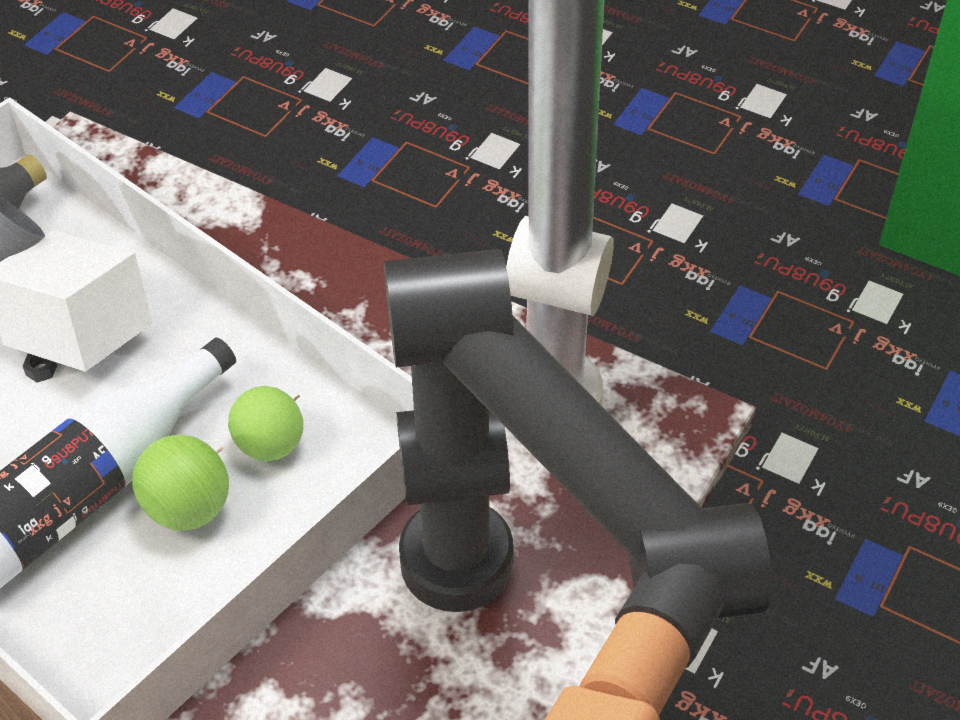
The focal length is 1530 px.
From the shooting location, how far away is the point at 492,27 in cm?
269.3

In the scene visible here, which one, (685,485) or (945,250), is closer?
(685,485)

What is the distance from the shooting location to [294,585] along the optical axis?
49.33 inches

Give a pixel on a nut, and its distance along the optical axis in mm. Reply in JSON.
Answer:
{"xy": [38, 372], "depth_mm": 1402}

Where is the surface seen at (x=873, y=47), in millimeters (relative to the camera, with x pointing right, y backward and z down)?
(680, -2648, -540)

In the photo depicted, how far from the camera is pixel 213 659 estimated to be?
47.65 inches

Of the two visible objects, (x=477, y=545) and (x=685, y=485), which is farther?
(x=685, y=485)

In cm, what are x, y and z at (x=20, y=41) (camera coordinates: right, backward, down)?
(-80.4, -268.0, -55.7)

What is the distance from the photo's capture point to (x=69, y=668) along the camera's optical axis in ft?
4.023

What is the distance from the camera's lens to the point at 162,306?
1.470 m

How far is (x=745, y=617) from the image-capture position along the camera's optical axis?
194.4cm

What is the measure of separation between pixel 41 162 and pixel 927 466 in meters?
1.228

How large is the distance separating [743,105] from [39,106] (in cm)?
117.9

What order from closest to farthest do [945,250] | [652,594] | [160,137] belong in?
[652,594]
[945,250]
[160,137]

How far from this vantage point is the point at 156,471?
1255 mm

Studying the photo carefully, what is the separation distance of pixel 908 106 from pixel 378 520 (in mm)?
1578

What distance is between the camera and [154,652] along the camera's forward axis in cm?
123.5

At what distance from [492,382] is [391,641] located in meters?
0.340
